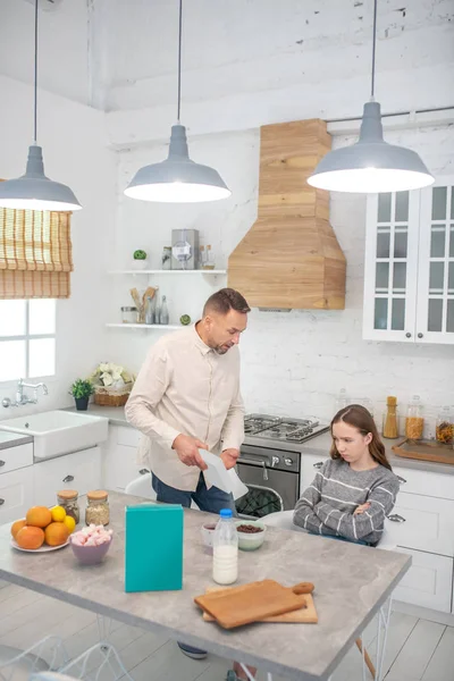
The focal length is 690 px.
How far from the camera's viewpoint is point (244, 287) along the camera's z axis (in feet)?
14.9

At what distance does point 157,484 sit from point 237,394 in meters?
0.60

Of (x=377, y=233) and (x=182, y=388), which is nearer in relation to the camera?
(x=182, y=388)

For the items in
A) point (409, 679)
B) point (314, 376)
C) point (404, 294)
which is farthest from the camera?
point (314, 376)

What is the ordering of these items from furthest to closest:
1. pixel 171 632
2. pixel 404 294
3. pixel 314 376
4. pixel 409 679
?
pixel 314 376 → pixel 404 294 → pixel 409 679 → pixel 171 632

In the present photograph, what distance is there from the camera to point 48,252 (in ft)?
16.3

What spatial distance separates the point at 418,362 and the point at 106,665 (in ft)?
8.42

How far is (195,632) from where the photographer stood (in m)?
1.91

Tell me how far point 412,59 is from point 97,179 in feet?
8.23

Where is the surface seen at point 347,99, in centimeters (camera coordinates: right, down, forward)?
(79, -157, 450)

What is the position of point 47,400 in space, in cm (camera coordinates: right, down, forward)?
(-134, 45, 515)

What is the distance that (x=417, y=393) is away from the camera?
4.46 meters

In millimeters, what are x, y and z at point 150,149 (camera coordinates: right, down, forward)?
(-610, -1523, 5492)

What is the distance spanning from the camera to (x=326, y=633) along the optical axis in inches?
75.7

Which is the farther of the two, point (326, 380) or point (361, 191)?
point (326, 380)

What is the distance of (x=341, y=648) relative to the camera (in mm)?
1853

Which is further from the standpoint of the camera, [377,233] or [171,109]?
[171,109]

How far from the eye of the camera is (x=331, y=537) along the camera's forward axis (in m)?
3.01

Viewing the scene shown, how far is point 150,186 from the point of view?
281 centimetres

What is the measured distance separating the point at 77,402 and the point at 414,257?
2677 mm

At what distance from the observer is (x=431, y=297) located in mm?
4023

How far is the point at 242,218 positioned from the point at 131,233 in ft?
3.43

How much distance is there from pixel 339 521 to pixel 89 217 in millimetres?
3417
